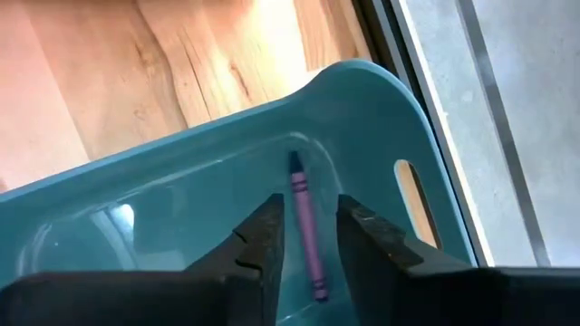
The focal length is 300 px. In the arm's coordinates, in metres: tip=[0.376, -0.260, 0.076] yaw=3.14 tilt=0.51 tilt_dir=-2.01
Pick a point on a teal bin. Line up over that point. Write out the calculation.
Teal bin: at (381, 127)
Going straight down, the gripper lands at: (278, 202)
Gap right in the picture ≈ 0.036 m
Gap up in the picture ≈ 0.037 m
Picture right, in the arm's axes = (cos(yaw), sin(yaw)) = (cos(3.14), sin(3.14)) = (-1.000, 0.002)
Picture up, in the arm's axes = (-sin(yaw), cos(yaw)) = (-0.002, -1.000)
Move = gap right · picture right + gap up · picture up = 0.036 · (-1.000, 0.002) + 0.037 · (-0.002, -1.000) = (-0.036, -0.037) m
Target = tip + move = (0.376, -0.260) + (-0.036, -0.037) = (0.340, -0.297) m
Distance to move = √((-0.036)² + (-0.037)²) = 0.052 m
Lined up before the move (within 0.02 m)? 0.052 ≥ 0.02, so no
